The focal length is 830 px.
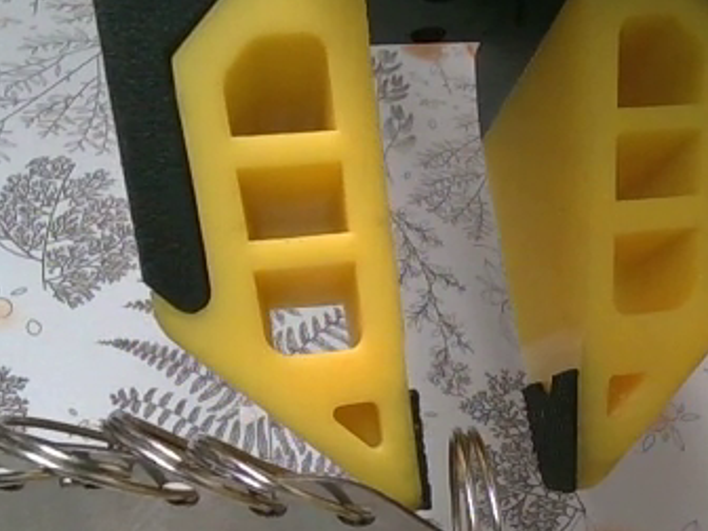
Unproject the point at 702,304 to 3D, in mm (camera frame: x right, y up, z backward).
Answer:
(42, -5, -96)

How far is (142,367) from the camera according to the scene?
28.4cm

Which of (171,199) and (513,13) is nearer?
(171,199)

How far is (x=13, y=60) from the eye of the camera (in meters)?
0.378

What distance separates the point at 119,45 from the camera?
86 mm

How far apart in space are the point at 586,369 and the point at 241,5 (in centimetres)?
5.6

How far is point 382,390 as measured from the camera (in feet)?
0.306

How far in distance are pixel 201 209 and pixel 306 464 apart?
196 mm

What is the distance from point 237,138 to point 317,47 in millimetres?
13

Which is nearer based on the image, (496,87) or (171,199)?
(171,199)

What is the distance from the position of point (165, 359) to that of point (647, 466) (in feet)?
0.593

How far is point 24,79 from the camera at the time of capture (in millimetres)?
372

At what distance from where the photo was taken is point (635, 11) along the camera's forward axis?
8.9 cm

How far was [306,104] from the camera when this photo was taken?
9.8cm

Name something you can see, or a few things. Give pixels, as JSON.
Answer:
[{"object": "split ring", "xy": [477, 500]}]

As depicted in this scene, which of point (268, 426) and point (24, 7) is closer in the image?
point (268, 426)

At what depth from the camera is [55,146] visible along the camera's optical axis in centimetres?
34.8

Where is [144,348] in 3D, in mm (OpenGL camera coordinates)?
(-70, -28, -289)
